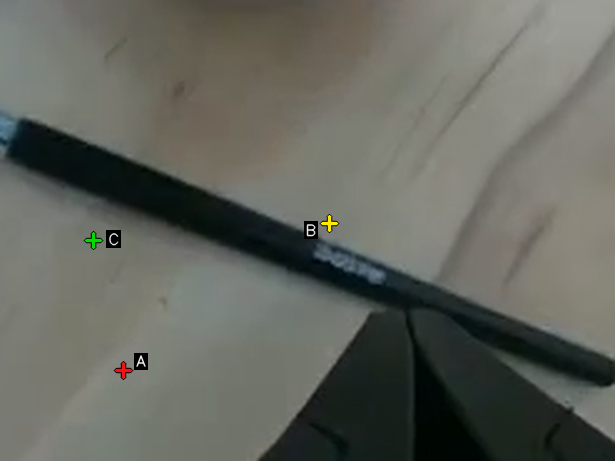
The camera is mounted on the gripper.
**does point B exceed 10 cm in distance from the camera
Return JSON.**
{"result": true}

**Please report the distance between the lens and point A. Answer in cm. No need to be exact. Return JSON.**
{"result_cm": 12}

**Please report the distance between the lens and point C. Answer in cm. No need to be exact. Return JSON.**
{"result_cm": 12}

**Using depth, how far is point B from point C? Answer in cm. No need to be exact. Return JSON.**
{"result_cm": 4}

